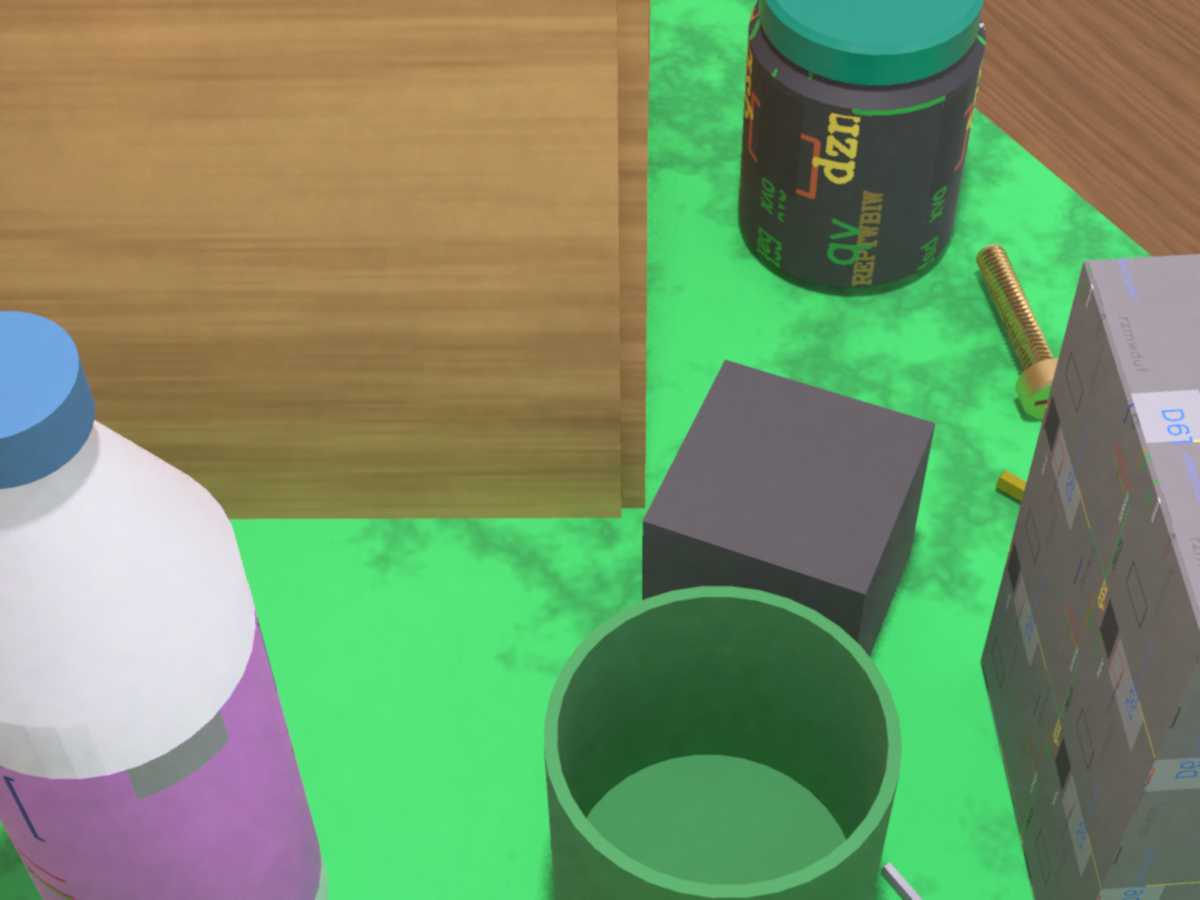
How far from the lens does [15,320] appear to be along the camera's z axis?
33.8 cm

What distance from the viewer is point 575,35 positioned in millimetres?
426

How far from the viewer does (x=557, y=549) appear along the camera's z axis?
0.56 m

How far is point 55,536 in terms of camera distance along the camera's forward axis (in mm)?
343

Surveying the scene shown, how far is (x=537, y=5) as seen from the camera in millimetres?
420

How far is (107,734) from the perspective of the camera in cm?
36.4

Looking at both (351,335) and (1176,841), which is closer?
(1176,841)

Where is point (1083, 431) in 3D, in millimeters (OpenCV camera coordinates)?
(105, -4, 416)

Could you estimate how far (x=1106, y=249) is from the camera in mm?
631

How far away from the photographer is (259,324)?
500 mm

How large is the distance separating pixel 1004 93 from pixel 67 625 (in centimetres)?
181.8

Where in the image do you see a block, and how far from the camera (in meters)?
(790,499), 0.493 meters

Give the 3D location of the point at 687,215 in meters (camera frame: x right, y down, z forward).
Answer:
(0.029, -0.079, 0.644)

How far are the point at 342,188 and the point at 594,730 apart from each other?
5.74 inches

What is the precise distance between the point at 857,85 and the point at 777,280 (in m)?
0.09

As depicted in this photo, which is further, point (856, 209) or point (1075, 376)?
point (856, 209)

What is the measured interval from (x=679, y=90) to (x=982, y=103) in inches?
55.87

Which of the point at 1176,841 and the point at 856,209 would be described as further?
the point at 856,209
